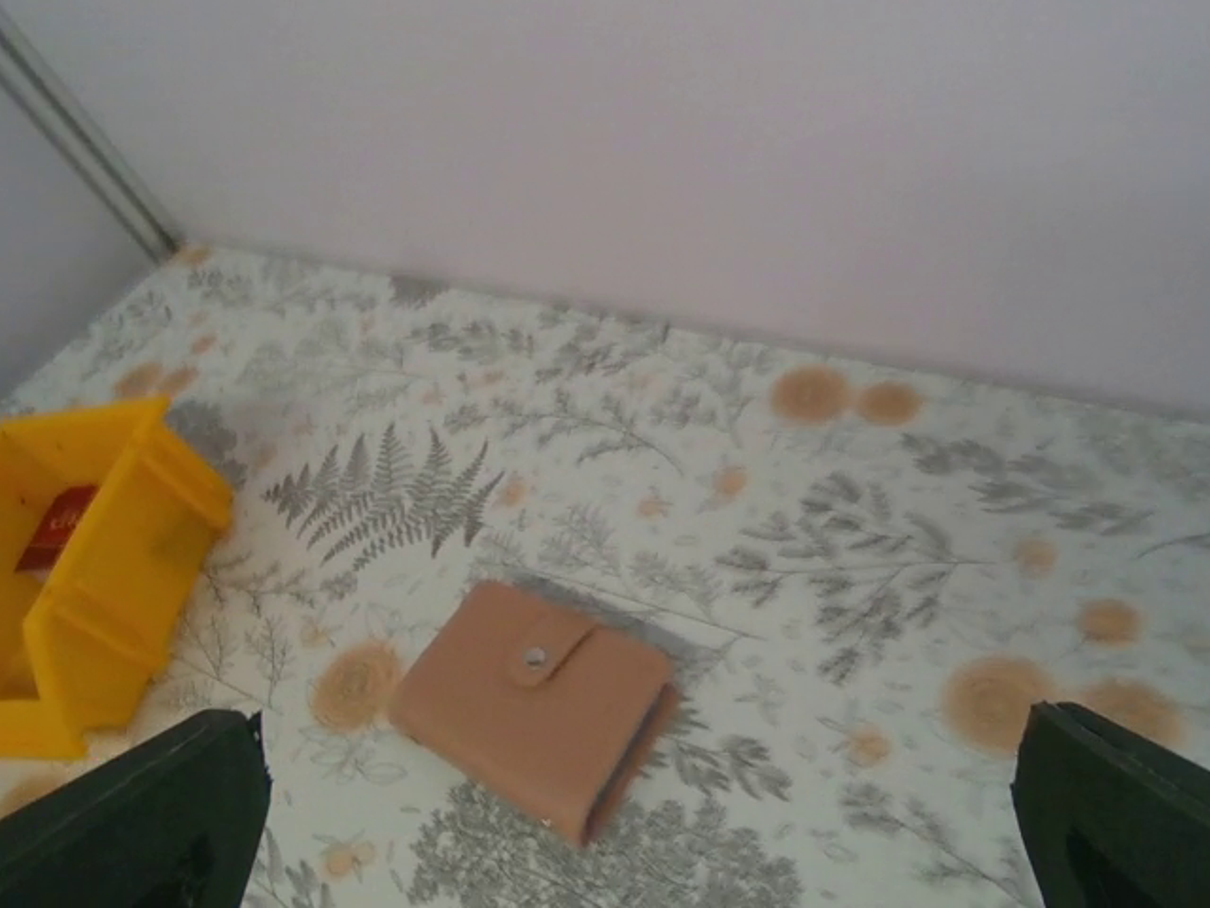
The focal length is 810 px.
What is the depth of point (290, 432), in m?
0.516
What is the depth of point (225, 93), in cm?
54.1
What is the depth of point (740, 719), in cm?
32.4
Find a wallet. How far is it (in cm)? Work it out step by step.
Location: (535, 695)
Opposite edges: (440, 634), (642, 764)
Apparent span = √((642 - 440)² + (764 - 634)²) = 240 px
Physical span ≈ 10.5 cm
Distance = focal length · physical span / apparent span = 810 · 10.5 / 240 = 35.4 cm
